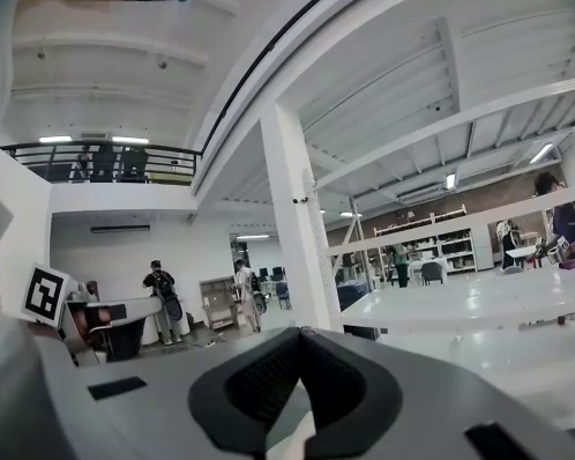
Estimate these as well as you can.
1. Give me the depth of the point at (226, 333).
346 centimeters.
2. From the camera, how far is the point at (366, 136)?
216 centimeters.
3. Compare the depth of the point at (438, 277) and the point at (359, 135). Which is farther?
The point at (438, 277).
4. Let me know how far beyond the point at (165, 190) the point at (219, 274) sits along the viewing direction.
161 centimeters.
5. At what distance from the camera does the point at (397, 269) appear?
349 centimeters.
